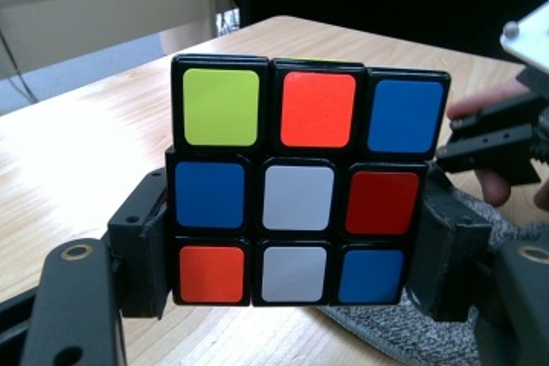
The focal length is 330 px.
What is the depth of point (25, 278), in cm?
21.4
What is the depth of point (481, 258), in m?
0.071
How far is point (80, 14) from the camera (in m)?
1.378
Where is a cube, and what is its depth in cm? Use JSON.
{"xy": [298, 189], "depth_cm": 8.0}
